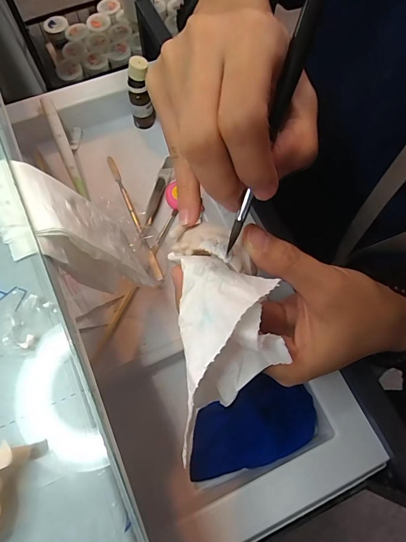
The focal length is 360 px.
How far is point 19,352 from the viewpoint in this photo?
15.1cm

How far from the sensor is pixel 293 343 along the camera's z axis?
19.1cm

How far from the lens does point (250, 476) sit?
270 millimetres

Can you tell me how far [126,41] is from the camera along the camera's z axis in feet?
2.632

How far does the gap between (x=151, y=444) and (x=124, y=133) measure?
330 mm

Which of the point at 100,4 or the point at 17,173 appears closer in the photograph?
the point at 17,173

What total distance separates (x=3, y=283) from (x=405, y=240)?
24.9 cm

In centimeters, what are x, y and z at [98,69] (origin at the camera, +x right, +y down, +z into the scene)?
(-22.7, -44.0, 78.6)

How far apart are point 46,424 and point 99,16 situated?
0.956m

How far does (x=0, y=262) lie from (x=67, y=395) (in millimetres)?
69

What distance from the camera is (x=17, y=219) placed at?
170 mm

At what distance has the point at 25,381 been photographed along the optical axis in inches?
5.81

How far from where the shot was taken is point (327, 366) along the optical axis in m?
0.196

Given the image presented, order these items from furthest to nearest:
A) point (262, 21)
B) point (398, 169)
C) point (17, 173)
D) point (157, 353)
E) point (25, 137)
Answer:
point (25, 137) → point (157, 353) → point (398, 169) → point (17, 173) → point (262, 21)

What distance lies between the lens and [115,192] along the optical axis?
380 mm

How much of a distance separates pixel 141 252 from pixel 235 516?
0.228 m

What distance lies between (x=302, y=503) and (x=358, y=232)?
0.690ft

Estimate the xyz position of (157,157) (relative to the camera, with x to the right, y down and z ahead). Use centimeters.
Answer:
(-5.2, -12.7, 40.6)

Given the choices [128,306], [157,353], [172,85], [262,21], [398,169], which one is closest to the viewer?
[262,21]

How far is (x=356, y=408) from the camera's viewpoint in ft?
0.908

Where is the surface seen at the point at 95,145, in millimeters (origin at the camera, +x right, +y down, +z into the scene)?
(-121, -141, 406)

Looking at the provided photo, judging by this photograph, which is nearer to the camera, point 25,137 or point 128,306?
point 128,306

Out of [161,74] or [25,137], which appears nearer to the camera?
[161,74]
